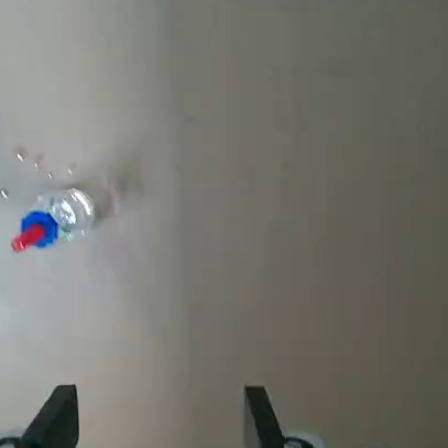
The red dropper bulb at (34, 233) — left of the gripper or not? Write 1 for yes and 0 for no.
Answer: 1
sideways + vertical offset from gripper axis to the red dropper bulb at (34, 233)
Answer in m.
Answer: 0.134m left, then 0.043m up.
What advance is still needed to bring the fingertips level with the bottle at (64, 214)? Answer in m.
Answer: 0.287m.
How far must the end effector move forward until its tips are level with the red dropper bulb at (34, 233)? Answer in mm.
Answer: 249mm.
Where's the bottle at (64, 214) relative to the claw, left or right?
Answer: Left.
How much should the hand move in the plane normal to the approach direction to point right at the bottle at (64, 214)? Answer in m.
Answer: 0.117m left, then 0.060m up.
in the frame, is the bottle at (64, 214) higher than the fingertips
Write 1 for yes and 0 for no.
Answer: 1.
